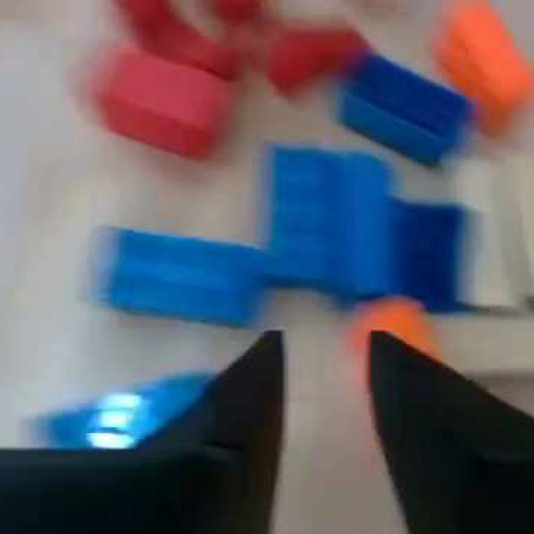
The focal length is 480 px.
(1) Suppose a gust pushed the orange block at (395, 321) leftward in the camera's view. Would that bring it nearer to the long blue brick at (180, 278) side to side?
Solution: yes
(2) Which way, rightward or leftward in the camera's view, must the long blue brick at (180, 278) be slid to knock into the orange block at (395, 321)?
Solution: rightward
